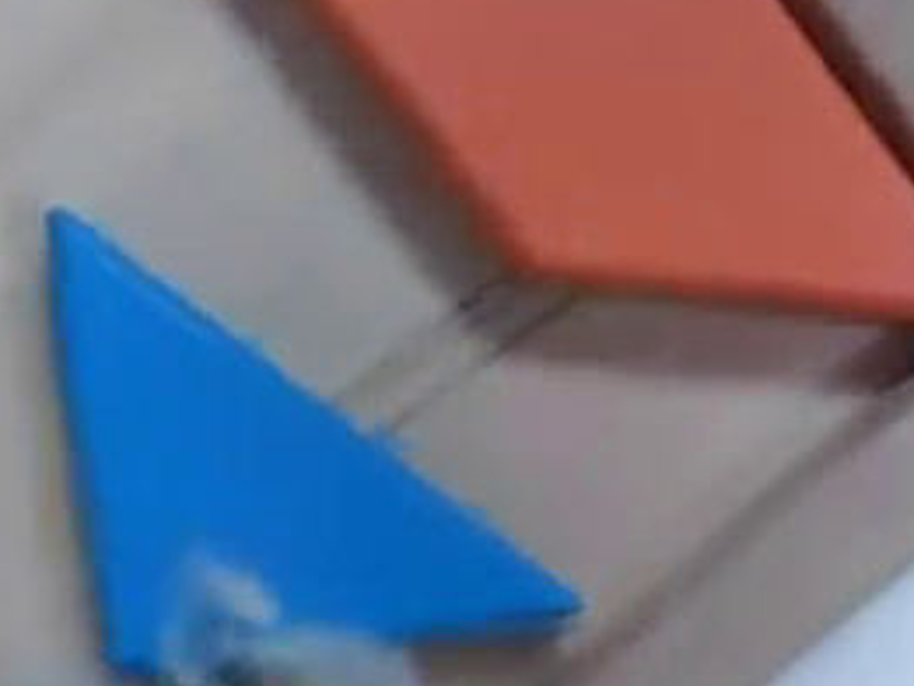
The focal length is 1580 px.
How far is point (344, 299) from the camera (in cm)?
11.8
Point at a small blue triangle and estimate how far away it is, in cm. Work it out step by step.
Location: (204, 460)
Opposite edges: (124, 667), (320, 403)
Size in the image = √((320 - 124)² + (667 - 403)²) = 329 px
Actual size ≈ 2.4 cm
Distance = focal length · actual size / size in the image = 1580 · 2.4 / 329 = 11.5 cm
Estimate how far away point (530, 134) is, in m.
0.110
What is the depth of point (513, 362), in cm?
11.8
